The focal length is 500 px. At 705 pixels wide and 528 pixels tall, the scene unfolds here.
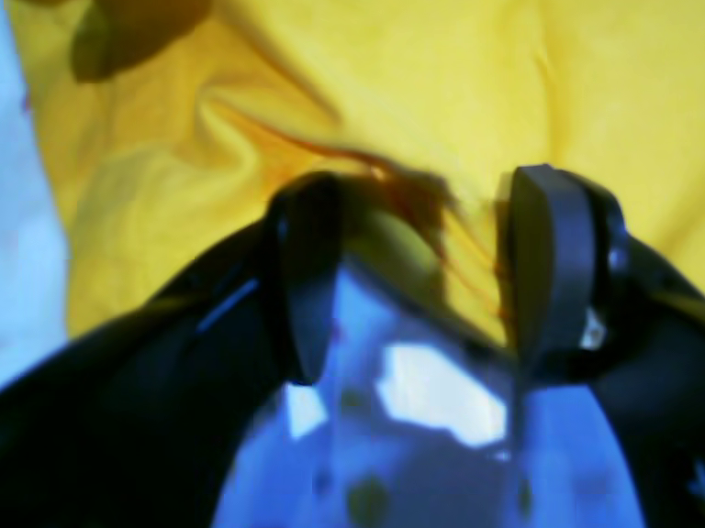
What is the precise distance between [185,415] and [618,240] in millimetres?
71

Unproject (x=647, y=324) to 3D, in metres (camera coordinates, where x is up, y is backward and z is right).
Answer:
(-0.010, -0.071, 0.046)

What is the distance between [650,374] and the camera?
0.071 metres

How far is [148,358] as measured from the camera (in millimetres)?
69

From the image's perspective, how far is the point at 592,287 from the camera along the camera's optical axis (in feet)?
0.255

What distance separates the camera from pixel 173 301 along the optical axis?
81 millimetres

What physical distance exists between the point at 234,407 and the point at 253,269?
23mm

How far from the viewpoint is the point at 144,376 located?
0.069m

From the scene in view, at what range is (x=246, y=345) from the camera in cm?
8.8

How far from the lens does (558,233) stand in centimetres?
7.8

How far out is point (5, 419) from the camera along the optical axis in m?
0.060

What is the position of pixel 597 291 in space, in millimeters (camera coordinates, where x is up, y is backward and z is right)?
(-5, -78, 41)

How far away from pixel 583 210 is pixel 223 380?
0.065m

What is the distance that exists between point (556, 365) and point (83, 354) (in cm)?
7.2

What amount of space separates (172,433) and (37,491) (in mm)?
19

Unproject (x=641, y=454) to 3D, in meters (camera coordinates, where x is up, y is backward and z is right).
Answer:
(-0.031, -0.074, 0.046)

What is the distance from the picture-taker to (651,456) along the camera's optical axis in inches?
2.82
